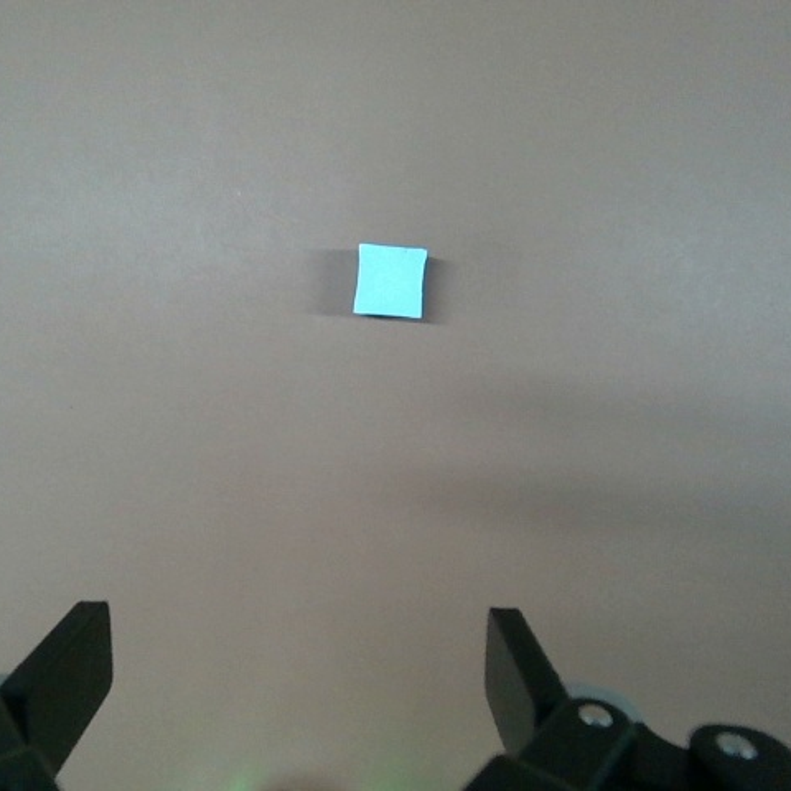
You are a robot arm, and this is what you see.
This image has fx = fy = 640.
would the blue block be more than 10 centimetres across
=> No.
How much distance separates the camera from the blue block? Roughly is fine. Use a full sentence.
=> The depth at the blue block is 55 centimetres.
